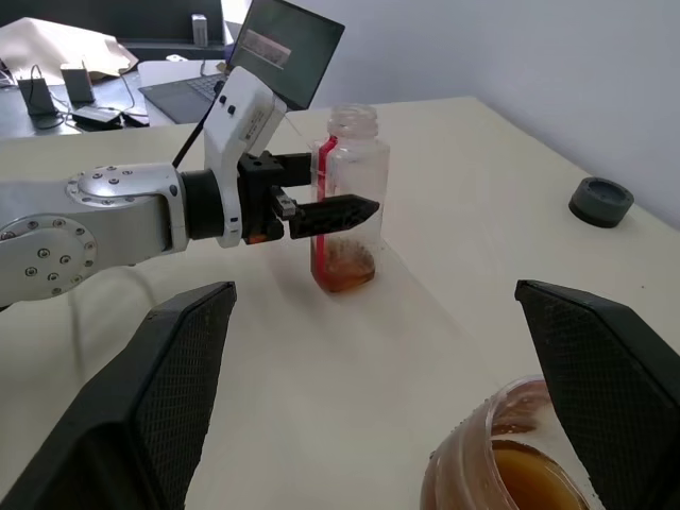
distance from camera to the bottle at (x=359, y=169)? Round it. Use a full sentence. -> Measured from the camera, the bottle at (x=359, y=169) is 32 cm away.
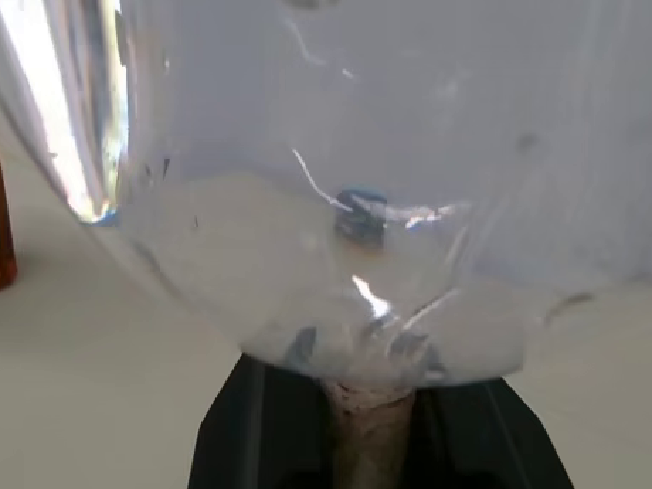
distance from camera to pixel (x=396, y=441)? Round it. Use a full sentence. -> Measured from the camera, pixel (x=396, y=441) is 7 cm away.
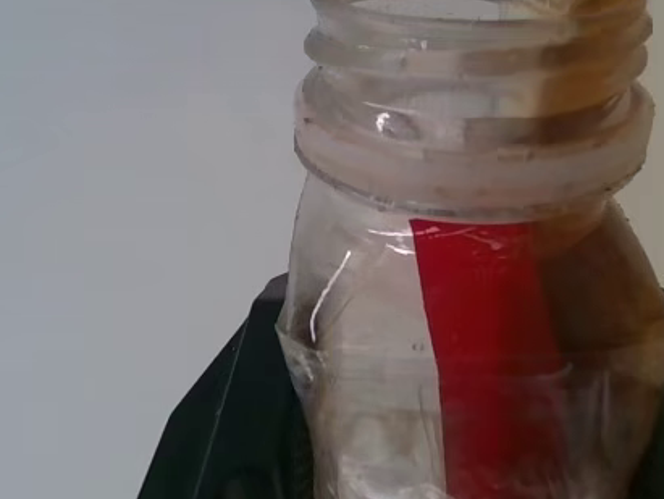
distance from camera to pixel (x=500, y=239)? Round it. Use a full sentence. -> Measured from the camera, pixel (x=500, y=239) is 6 cm away.
